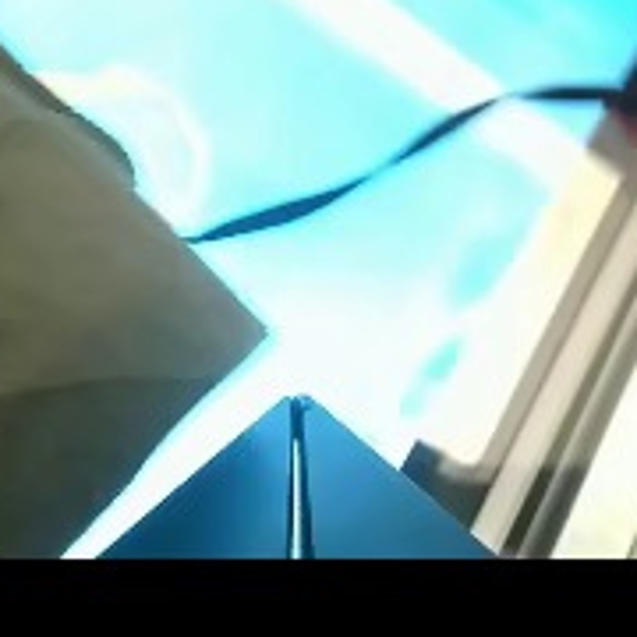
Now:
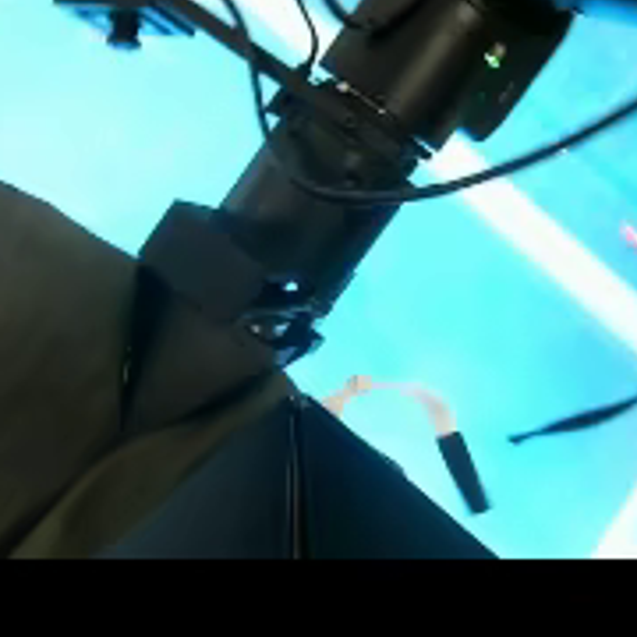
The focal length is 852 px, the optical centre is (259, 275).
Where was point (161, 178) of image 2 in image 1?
out of view
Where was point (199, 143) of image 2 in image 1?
out of view
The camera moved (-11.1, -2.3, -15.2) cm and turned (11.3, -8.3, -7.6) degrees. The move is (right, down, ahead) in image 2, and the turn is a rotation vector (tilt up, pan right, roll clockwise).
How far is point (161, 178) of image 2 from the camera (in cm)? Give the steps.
Same point in image 1: out of view, so can't triangulate
Depth by eye ≈ 43.7 cm
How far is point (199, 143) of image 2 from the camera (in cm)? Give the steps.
Same point in image 1: out of view, so can't triangulate
Depth by eye ≈ 45.2 cm
